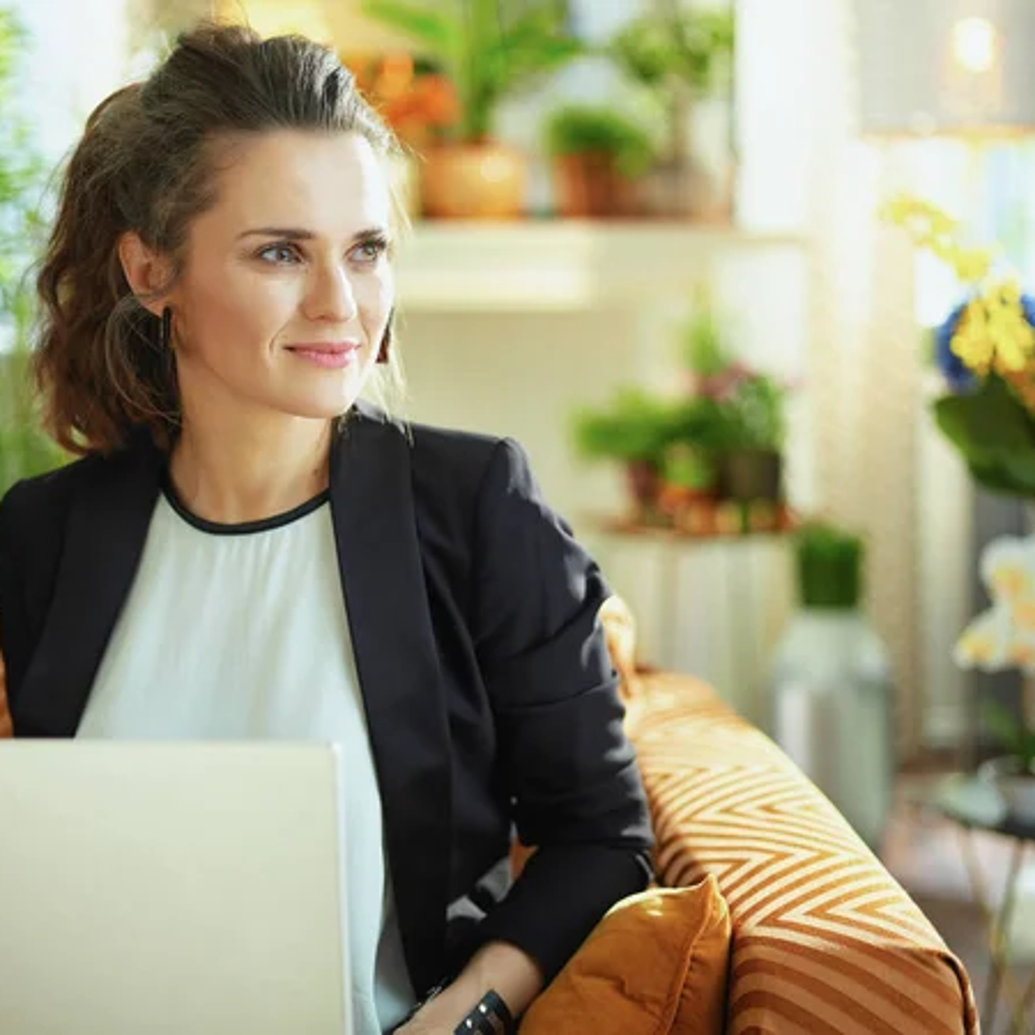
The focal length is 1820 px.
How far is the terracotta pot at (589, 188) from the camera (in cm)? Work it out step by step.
Endpoints: (555, 185), (632, 185)
True span ≈ 18.3 cm
Span in pixels = 632 - 555 = 77 px
Depth = focal length · true span / span in pixels = 1820 · 18.3 / 77 = 432.5 cm
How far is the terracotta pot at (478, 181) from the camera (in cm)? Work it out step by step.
Endpoints: (418, 181), (525, 181)
True span ≈ 24.8 cm
Span in pixels = 525 - 418 = 107 px
Depth = focal length · true span / span in pixels = 1820 · 24.8 / 107 = 421.8 cm
